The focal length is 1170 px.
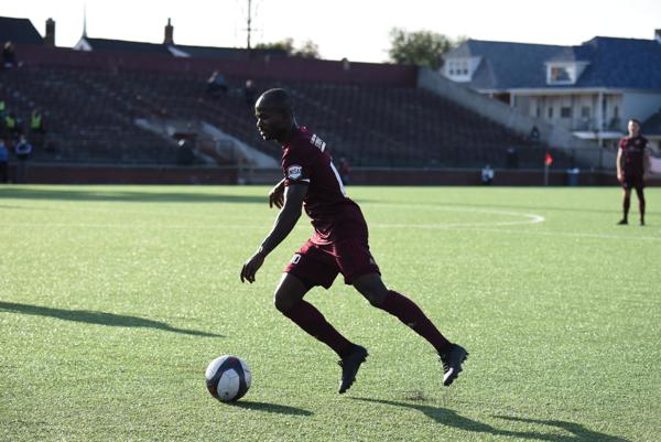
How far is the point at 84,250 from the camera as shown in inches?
683

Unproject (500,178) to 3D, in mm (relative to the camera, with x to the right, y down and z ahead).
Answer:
(8609, -2173, 59094)

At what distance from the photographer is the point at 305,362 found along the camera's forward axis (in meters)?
8.48

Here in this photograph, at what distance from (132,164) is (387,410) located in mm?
44113

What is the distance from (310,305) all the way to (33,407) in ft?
6.13

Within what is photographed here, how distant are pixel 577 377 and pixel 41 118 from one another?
149ft

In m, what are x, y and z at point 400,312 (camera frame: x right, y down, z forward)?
(0.45, 0.58, 7.43)

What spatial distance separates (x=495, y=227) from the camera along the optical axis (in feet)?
78.9

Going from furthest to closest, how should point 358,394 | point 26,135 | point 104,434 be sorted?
point 26,135 → point 358,394 → point 104,434

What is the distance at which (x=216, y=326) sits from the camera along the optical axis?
10109 millimetres

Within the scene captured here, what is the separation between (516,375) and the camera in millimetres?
8094

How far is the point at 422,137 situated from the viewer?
63.5m

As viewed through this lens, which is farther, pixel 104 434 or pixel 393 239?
pixel 393 239

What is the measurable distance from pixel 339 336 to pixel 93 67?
55962 millimetres

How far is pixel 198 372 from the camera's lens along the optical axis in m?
8.02

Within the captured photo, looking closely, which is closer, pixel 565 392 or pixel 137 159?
pixel 565 392

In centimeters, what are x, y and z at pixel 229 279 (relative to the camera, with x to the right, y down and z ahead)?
(-121, 70, 1405)

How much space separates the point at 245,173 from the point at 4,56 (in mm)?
13950

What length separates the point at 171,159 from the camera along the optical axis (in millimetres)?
51500

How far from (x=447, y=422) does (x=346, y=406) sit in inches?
27.3

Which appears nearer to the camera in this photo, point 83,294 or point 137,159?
point 83,294

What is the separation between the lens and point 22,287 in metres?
12.6

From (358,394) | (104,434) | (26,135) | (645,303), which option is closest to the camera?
(104,434)
